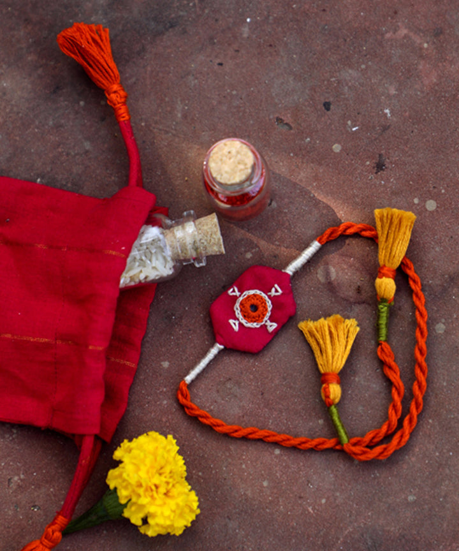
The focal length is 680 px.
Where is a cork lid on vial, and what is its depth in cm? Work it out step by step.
Location: (231, 162)
Edge pixels: (215, 178), (247, 145)
Size in pixels = sqrt((247 - 215)^2 + (178 - 145)^2) = 46 px
True size: about 1.5 cm
Depth = focal length * true size / size in pixels = 680 * 1.5 / 46 = 22.2 cm
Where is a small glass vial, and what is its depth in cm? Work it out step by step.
Location: (171, 249)
Edge pixels: (121, 275), (218, 224)
Size in pixels = sqrt((218 - 121)^2 + (275 - 224)^2) = 110 px
True size: about 3.8 cm
Depth = focal length * true size / size in pixels = 680 * 3.8 / 110 = 23.5 cm
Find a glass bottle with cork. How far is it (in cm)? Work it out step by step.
Location: (236, 179)
Edge pixels: (224, 139), (247, 219)
Size in pixels = sqrt((247 - 224)^2 + (219 - 139)^2) = 83 px
True size: about 2.8 cm
Depth = focal length * true size / size in pixels = 680 * 2.8 / 83 = 22.9 cm
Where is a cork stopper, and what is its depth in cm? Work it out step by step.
Location: (195, 238)
Edge pixels: (167, 244), (220, 233)
Size in pixels = sqrt((220 - 167)^2 + (244 - 233)^2) = 54 px
True size: about 1.9 cm
Depth = focal length * true size / size in pixels = 680 * 1.9 / 54 = 23.9 cm
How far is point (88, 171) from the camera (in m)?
0.256
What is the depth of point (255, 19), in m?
0.261
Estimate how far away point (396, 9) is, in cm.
25.9
